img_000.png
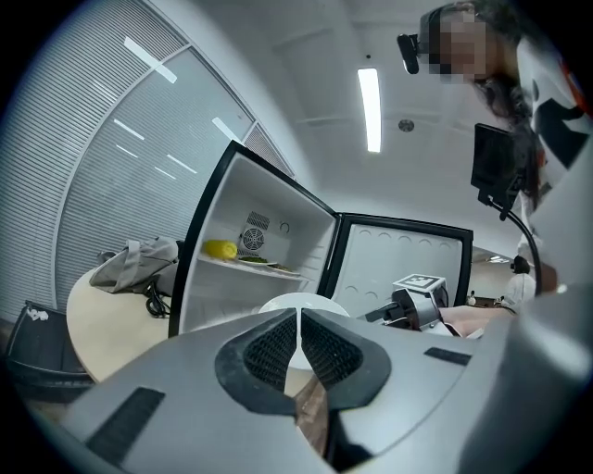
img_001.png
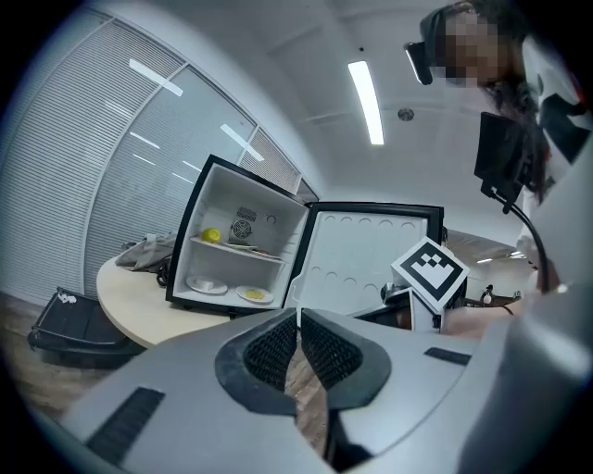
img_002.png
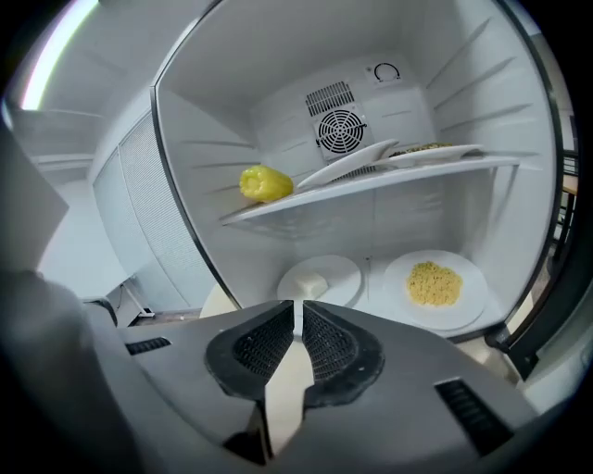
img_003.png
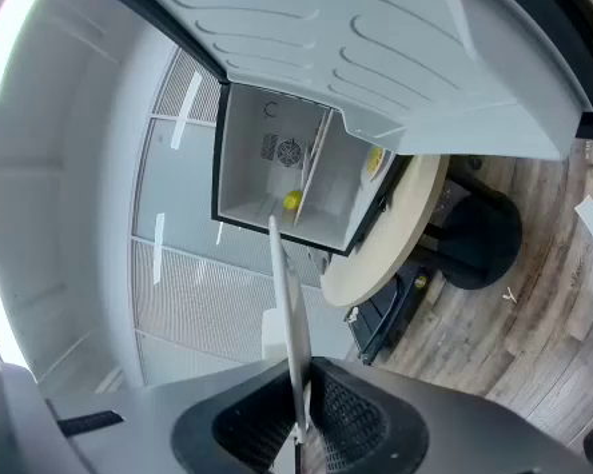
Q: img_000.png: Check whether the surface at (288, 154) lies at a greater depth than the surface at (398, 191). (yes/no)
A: no
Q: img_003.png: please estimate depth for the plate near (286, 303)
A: approximately 0.1 metres
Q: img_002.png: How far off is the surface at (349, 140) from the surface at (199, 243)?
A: approximately 0.3 metres
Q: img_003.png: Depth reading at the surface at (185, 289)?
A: approximately 1.7 metres
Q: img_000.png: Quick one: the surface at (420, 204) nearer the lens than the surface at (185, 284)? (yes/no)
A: no
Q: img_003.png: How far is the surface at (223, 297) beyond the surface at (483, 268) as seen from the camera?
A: approximately 1.0 metres
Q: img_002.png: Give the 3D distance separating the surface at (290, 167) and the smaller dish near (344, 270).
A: approximately 0.2 metres
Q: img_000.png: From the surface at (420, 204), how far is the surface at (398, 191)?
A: approximately 0.5 metres
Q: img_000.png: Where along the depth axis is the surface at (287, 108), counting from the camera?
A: approximately 1.7 metres
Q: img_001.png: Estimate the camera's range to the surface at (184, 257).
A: approximately 0.3 metres
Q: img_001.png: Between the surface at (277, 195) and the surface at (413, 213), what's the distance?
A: approximately 0.4 metres
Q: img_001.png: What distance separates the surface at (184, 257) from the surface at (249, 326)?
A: approximately 0.4 metres
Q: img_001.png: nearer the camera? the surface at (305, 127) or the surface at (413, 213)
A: the surface at (413, 213)
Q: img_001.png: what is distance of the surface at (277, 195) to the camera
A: approximately 0.5 metres
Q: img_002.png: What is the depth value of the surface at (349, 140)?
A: approximately 0.2 metres
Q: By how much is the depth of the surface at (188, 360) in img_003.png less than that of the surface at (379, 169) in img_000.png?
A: 0.7 metres
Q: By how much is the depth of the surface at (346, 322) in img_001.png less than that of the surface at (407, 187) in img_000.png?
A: 2.2 metres
